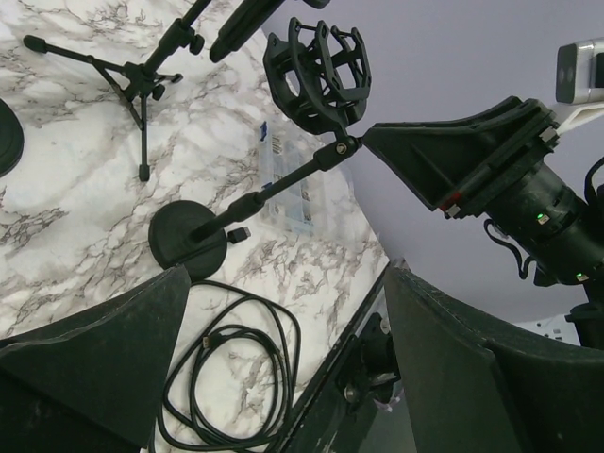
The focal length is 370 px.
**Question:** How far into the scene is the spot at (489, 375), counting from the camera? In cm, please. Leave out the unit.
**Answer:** 6.8

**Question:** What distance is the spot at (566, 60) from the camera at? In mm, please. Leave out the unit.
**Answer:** 258

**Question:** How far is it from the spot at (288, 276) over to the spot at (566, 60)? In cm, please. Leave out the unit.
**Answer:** 45.6

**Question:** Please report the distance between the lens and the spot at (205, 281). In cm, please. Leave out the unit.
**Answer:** 48.4

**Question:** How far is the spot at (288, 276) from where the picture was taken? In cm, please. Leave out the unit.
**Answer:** 61.2

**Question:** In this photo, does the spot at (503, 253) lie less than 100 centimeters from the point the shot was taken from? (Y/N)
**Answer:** Y

